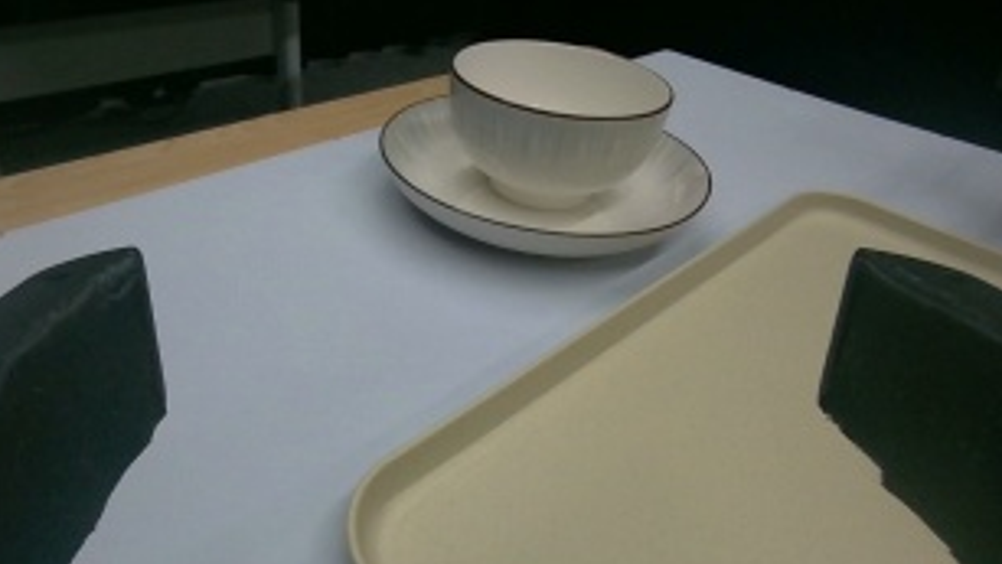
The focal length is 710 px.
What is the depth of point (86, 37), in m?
1.52
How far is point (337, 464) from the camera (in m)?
0.24
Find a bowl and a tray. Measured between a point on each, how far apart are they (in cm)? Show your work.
Bowl: at (566, 79), depth ≈ 41.3 cm
Tray: at (638, 536), depth ≈ 22.5 cm
Difference in the image plane ≈ 20.6 cm
Depth difference = 41.3 − 22.5 = 18.8 cm
Straight-line distance = √(difference in the image plane² + depth difference²) = √(20.6² + 18.8²) = 27.9 cm
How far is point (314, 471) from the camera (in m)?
0.24
